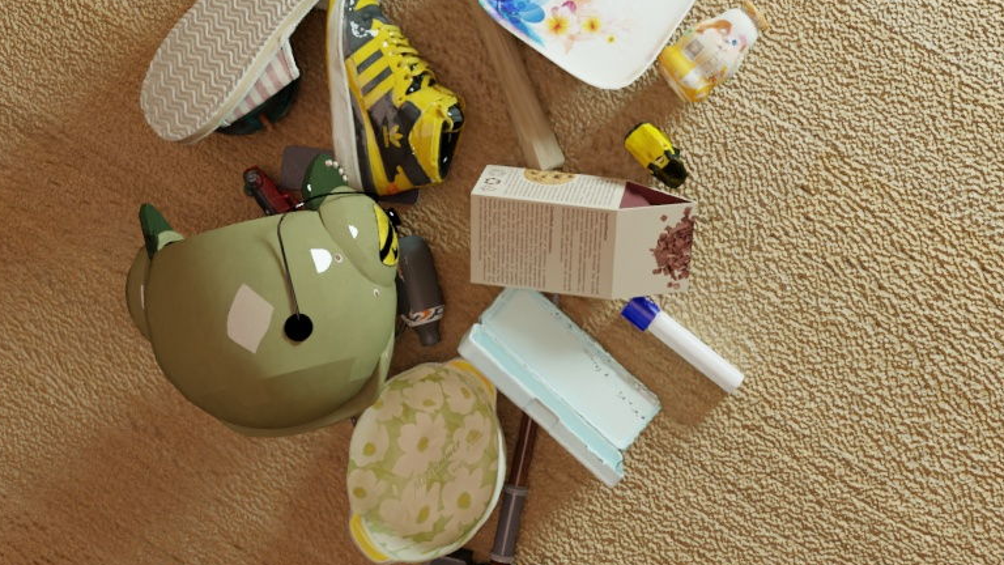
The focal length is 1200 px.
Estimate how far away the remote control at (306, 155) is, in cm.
122.0
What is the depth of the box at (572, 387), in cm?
114.5
